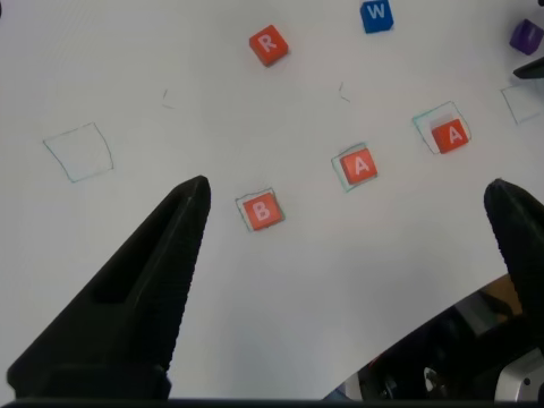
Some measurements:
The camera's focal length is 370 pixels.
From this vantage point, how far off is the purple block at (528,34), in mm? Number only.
434

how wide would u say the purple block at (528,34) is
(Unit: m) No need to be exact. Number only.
0.03

